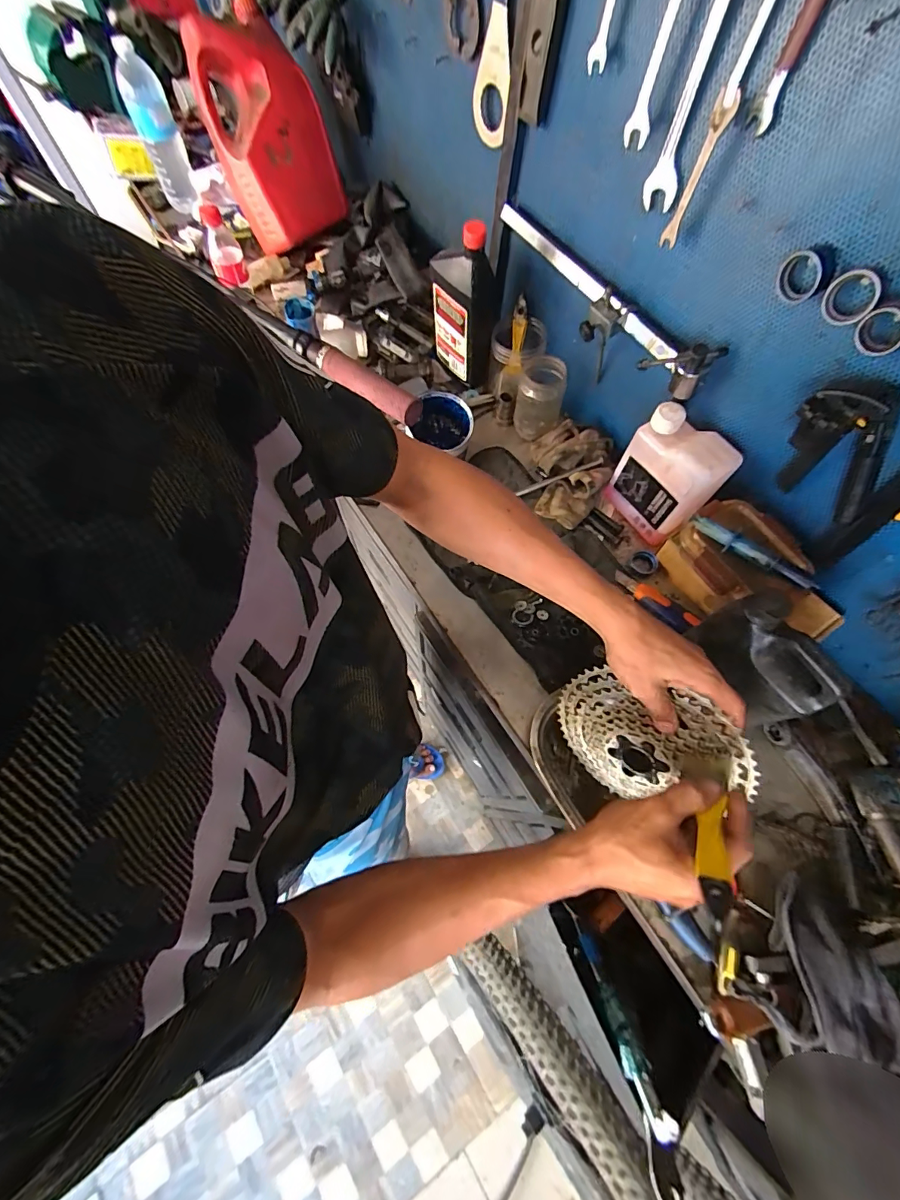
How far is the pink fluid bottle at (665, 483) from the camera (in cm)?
62.1
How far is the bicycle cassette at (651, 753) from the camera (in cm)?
47.2
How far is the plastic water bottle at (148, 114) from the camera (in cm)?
89.7
